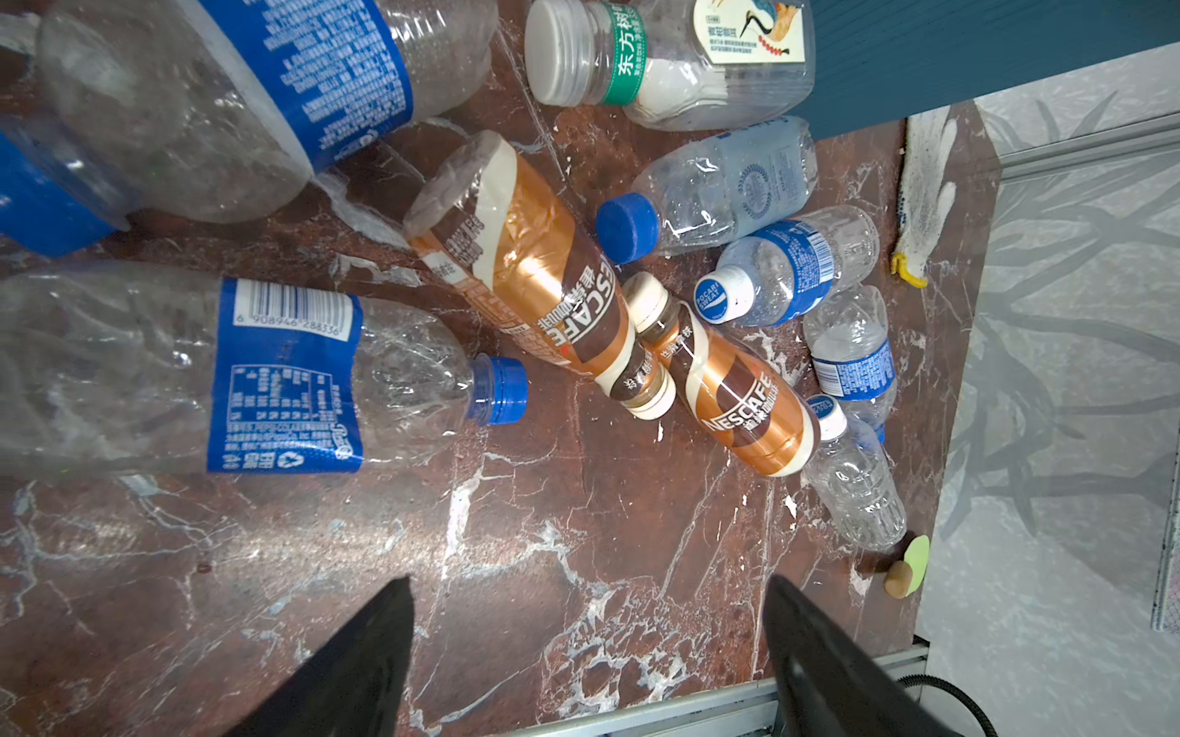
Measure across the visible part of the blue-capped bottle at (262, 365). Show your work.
Real size ≈ 5.8 cm
Edges: (261, 282), (265, 472)
Size in the image = √((265 − 261)² + (472 − 282)²) = 190 px
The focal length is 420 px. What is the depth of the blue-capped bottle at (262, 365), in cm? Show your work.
Distance from the camera = focal length × real size / size in the image = 420 × 5.8 / 190 = 12.8 cm
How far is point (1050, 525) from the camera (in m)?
0.563
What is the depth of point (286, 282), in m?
0.167
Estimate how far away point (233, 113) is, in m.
0.115
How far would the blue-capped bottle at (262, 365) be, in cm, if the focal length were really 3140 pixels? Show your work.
Distance from the camera = focal length × real size / size in the image = 3140 × 5.8 / 190 = 95.9 cm
